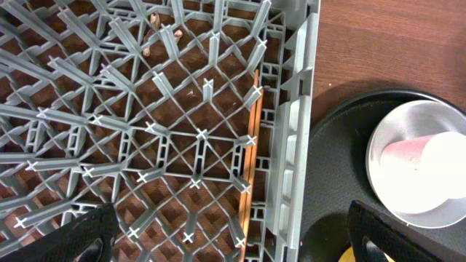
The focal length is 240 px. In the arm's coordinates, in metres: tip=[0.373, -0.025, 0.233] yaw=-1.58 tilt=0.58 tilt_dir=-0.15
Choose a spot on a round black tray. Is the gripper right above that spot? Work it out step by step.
Round black tray: at (337, 185)
Spot straight below the gripper: (216, 175)
Error right in the picture ≈ 0.180 m
Error up in the picture ≈ -0.015 m
Picture right, in the arm's axes = (cos(yaw), sin(yaw)) = (cos(-1.58), sin(-1.58)) = (-0.009, -1.000)
Picture up, in the arm's axes = (-sin(yaw), cos(yaw)) = (1.000, -0.009)
Move = error right * picture right + error up * picture up = 0.180 * (-0.009, -1.000) + (-0.015) * (1.000, -0.009) = (-0.017, -0.180) m
New position = tip + move = (0.373, -0.025) + (-0.017, -0.180) = (0.356, -0.205) m
Distance to move = sqrt((-0.017)^2 + (-0.180)^2) = 0.181 m
Lined up (within 0.02 m)? 0.181 >= 0.02, so no
